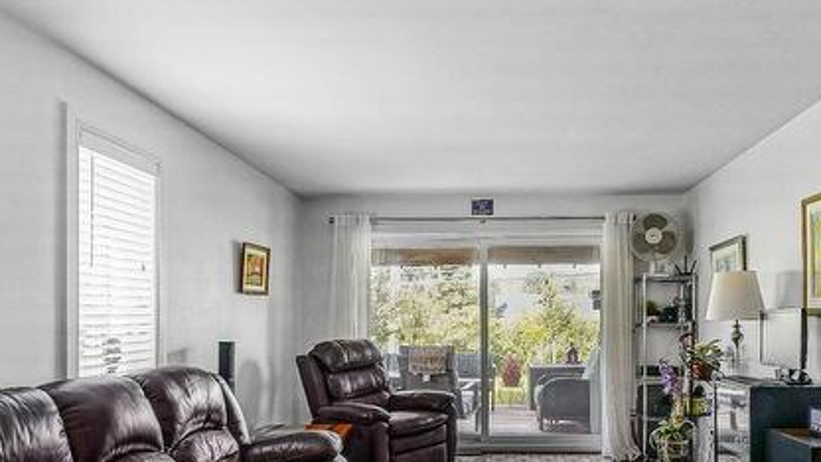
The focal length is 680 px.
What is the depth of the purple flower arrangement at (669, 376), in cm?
541.4
